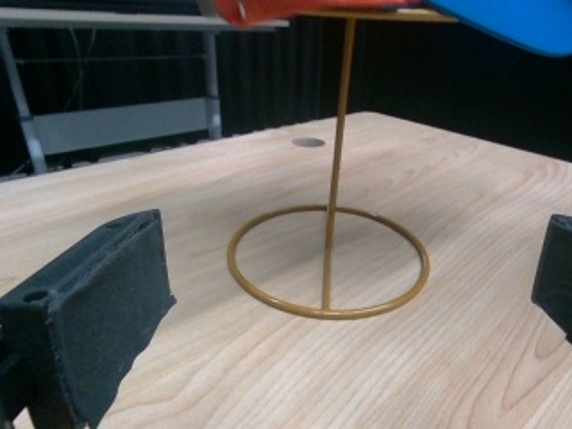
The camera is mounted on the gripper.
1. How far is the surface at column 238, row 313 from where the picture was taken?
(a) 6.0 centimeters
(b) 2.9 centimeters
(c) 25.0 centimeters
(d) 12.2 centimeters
c
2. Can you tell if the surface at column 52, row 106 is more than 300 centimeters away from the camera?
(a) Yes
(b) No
b
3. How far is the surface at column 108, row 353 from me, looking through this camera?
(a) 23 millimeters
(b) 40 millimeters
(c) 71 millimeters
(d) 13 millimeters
c
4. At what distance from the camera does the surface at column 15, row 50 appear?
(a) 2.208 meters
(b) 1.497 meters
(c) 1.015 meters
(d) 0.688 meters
b
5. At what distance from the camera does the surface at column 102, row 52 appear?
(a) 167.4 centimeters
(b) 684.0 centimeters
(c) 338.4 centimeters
a
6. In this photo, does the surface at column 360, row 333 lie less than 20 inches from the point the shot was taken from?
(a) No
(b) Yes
b
